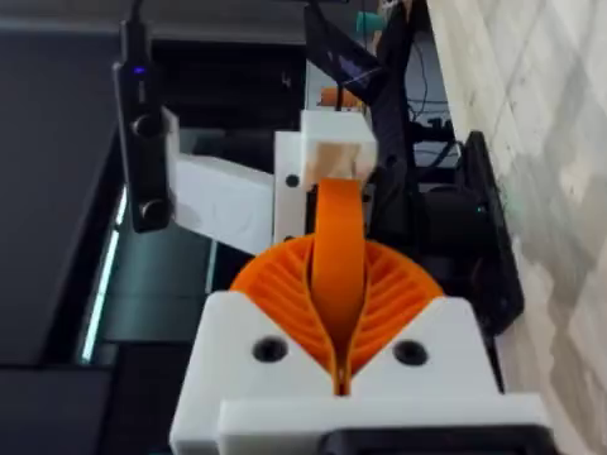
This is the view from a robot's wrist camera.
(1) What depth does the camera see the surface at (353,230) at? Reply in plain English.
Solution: The camera depth at the surface at (353,230) is 0.15 m.
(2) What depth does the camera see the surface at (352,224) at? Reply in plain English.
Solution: The camera depth at the surface at (352,224) is 0.15 m.
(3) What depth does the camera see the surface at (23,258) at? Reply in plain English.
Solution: The camera depth at the surface at (23,258) is 2.22 m.
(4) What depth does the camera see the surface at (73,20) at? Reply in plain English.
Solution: The camera depth at the surface at (73,20) is 2.80 m.
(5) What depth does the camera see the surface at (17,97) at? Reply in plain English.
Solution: The camera depth at the surface at (17,97) is 2.58 m.
